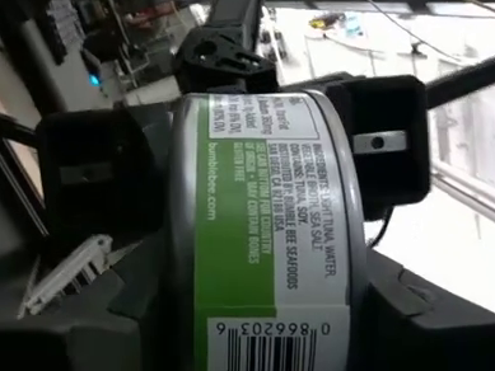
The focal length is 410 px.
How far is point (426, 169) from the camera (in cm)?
19.5
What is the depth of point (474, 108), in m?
3.63
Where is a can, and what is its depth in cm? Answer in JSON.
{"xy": [270, 280], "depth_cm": 6.5}
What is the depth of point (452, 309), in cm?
6.0
